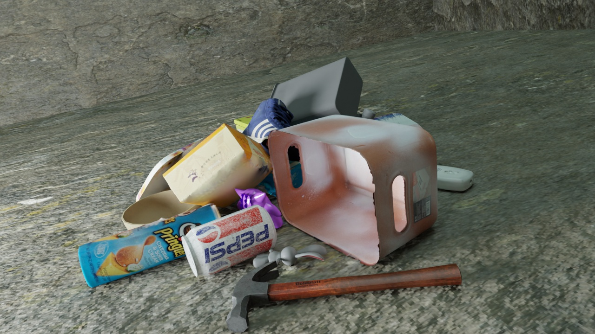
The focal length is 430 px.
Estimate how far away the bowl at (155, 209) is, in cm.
84.0
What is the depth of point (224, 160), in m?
0.763
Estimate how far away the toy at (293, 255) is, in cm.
65.5
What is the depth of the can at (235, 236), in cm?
68.2
